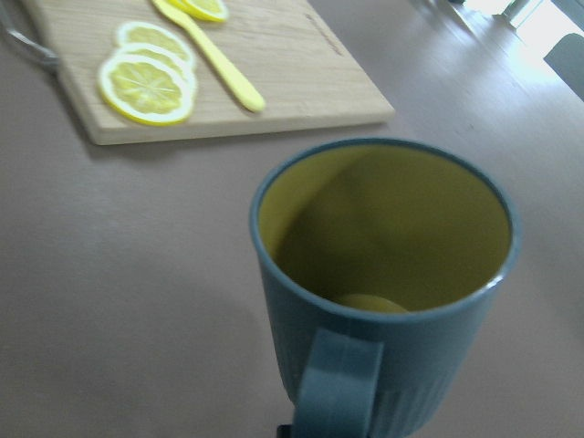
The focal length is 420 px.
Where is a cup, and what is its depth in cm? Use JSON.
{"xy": [386, 241], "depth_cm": 17.1}
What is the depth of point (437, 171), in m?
0.148
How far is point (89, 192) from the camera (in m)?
0.246
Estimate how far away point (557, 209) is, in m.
0.606
